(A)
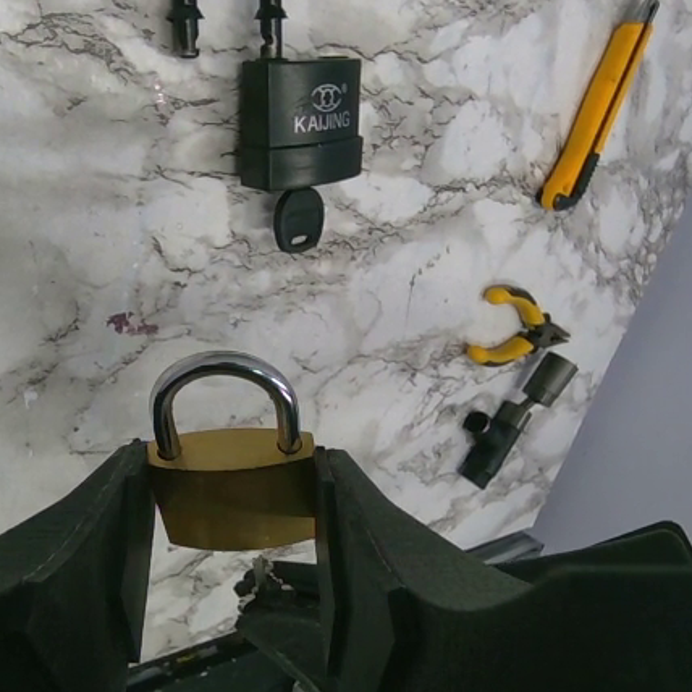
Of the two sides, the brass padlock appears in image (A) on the left.
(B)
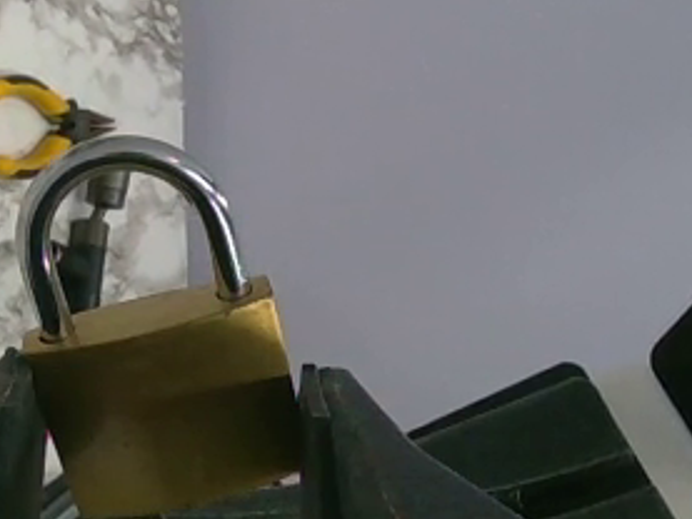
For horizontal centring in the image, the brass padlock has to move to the right.
